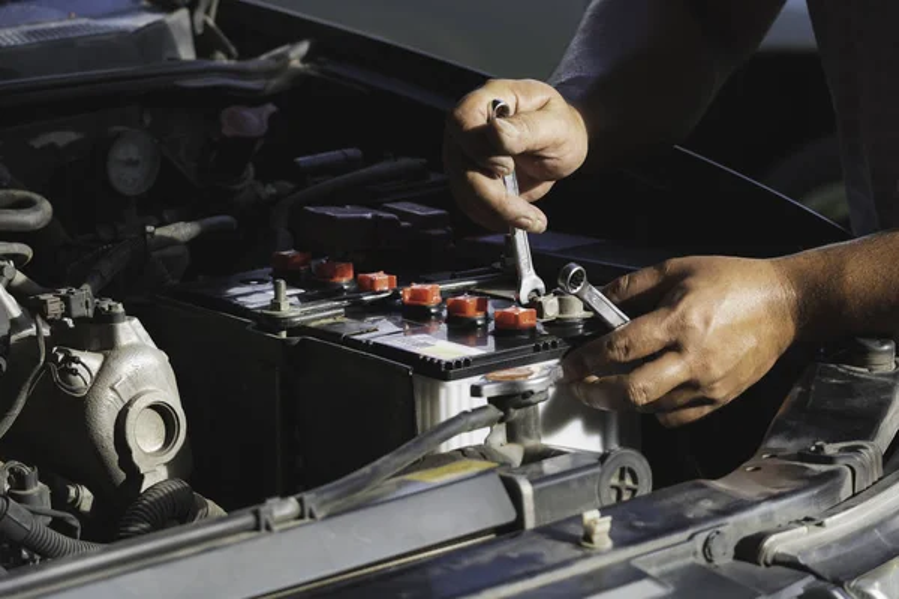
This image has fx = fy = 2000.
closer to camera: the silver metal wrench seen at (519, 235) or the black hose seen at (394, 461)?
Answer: black hose
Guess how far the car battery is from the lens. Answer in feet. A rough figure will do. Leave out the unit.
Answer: 4
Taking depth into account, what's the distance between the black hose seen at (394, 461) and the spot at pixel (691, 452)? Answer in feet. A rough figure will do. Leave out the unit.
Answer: 1
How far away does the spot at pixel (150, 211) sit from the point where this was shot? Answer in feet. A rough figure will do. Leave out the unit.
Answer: 6
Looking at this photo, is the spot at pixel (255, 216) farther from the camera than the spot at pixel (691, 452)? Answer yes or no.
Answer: yes
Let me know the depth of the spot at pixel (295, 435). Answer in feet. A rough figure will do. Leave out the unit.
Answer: 5
